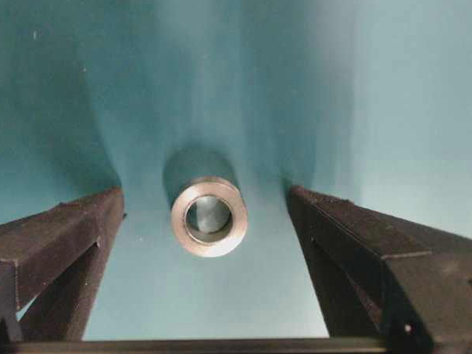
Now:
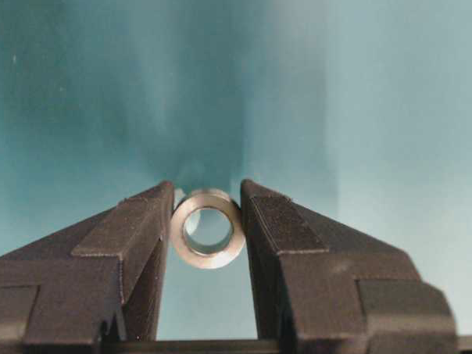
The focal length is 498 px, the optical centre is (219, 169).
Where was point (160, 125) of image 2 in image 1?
[171, 118]
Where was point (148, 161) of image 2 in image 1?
[157, 157]
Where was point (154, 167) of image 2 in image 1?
[163, 164]
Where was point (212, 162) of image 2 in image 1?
[227, 161]
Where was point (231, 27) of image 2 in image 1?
[254, 11]
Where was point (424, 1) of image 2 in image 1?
out of view
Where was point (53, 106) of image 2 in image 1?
[53, 93]
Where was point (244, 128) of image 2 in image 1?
[264, 124]
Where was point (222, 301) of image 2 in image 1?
[232, 310]
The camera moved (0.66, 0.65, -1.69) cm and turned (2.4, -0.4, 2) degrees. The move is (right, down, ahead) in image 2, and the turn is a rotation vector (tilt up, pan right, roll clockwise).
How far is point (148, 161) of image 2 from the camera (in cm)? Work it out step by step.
In image 1: (157, 157)
Lens distortion: small
With the camera's turn undone = (157, 157) rotated by (-2.4, 0.4, -2) degrees = (161, 180)
Parallax in y = 180 − 161 = 19 px
Pixels from centre = 180 − 169 = 11 px
Depth = (focal length × move down − pixels from centre × move ahead) / parallax = (498 × 0.65 − 11 × (-1.69)) / 19 = (323.7 − (-18.59)) / 19 = 342.29 / 19 = 18.0 cm
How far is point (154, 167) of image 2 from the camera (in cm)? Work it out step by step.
In image 1: (163, 164)
Lens distortion: small
With the camera's turn undone = (163, 164) rotated by (-2.4, 0.4, -2) degrees = (167, 187)
Parallax in y = 187 − 167 = 20 px
Pixels from centre = 187 − 169 = 18 px
Depth = (focal length × move down − pixels from centre × move ahead) / parallax = (498 × 0.65 − 18 × (-1.69)) / 20 = (323.7 − (-30.42)) / 20 = 354.12 / 20 = 17.7 cm
